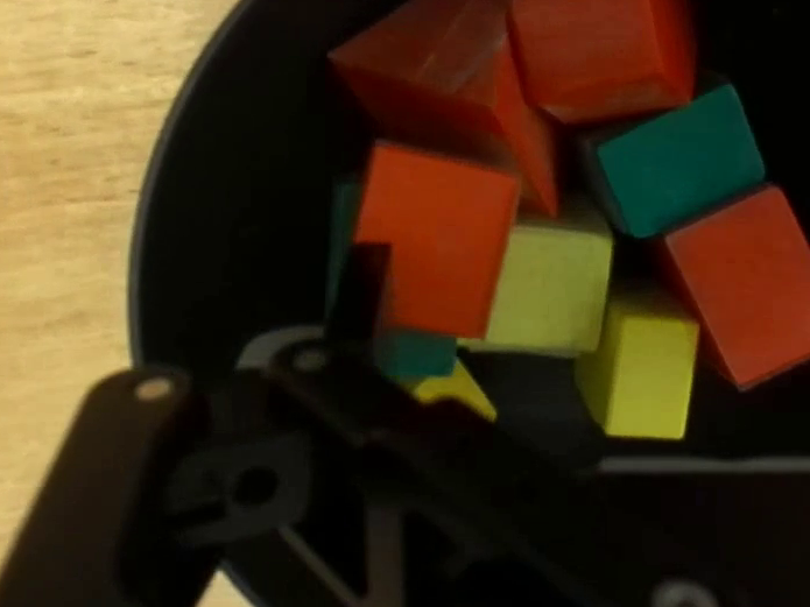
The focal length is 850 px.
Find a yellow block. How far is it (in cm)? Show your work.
Pixel: (652, 371)
Opposite edges: (624, 437), (647, 279)
Size in pixels = sqrt((647 - 624)**2 + (437 - 279)**2) = 160 px
Actual size ~ 3.5 cm
Depth = focal length * actual size / size in pixels = 850 * 3.5 / 160 = 18.6 cm
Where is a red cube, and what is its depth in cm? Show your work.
Pixel: (755, 286)
Opposite edges: (714, 211), (792, 366)
Size in pixels = sqrt((792 - 714)**2 + (366 - 211)**2) = 174 px
Actual size ~ 3.8 cm
Depth = focal length * actual size / size in pixels = 850 * 3.8 / 174 = 18.6 cm
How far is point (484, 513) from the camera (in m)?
0.08
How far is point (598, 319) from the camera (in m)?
0.19
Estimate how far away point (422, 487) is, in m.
0.09
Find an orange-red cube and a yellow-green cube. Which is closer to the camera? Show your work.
Orange-red cube: at (442, 237), depth ~ 16.0 cm
Yellow-green cube: at (553, 286), depth ~ 18.4 cm
Comparison: 16.0 < 18.4
Closer to the camera: orange-red cube
